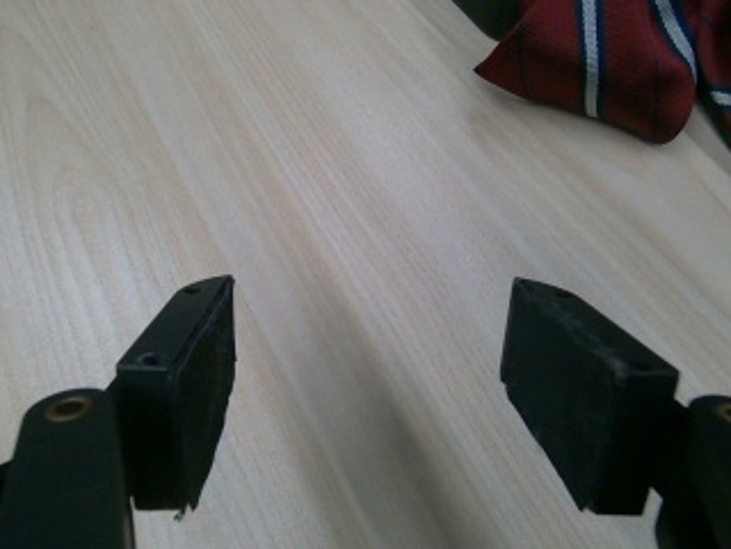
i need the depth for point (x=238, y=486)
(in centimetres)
13.6 centimetres.
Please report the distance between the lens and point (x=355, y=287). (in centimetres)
15.6 centimetres.
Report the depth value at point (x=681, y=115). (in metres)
0.164 metres.
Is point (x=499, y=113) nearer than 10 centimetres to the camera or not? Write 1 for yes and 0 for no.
0
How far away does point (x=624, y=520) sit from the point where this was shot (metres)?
0.118 metres.
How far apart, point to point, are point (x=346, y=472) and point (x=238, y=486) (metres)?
0.030 metres.
